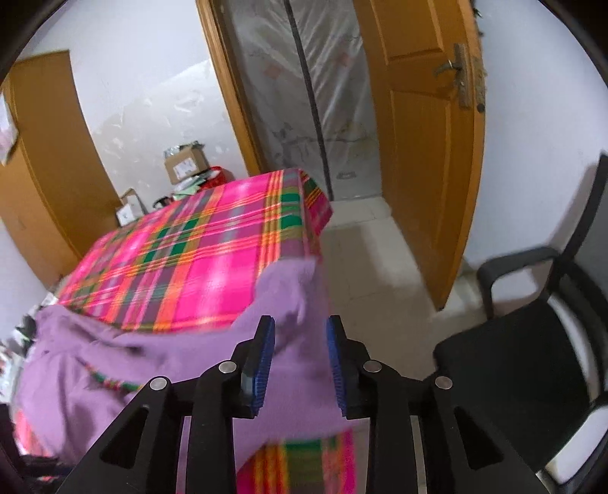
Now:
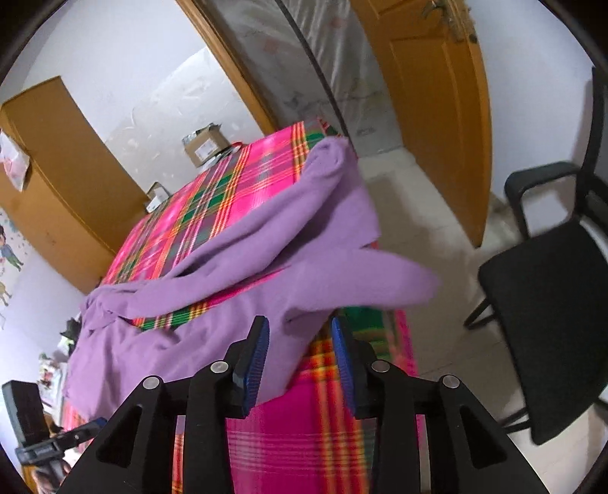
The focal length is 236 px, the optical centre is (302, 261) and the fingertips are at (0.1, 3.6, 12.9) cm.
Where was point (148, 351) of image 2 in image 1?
[101, 410]
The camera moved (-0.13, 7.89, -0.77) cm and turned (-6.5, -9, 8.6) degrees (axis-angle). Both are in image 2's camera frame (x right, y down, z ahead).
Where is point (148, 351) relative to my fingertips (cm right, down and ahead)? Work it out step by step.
Same point in image 1: (101, 410)
Lens distortion: too large to triangulate
Depth ≈ 21.2 cm
Right of the camera ≈ -17.6 cm
Down from the camera ≈ 10.3 cm
Offset = (right, down, depth) − fingertips = (-17.6, 10.3, 21.2) − (0.1, 3.6, 12.9) = (-17.7, 6.7, 8.3) cm
Between the fingers? no
